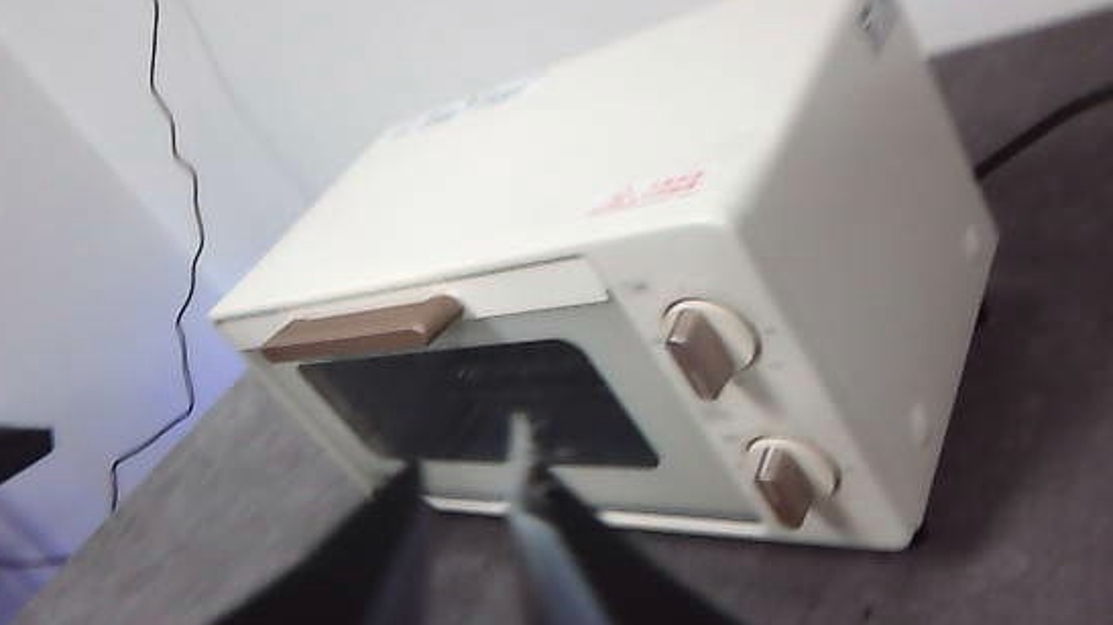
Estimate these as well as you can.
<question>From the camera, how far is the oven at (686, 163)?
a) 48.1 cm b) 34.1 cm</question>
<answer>b)</answer>
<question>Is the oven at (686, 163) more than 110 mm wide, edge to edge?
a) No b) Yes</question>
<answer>b)</answer>
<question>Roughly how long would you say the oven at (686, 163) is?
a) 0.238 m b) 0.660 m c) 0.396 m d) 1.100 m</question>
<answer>c)</answer>
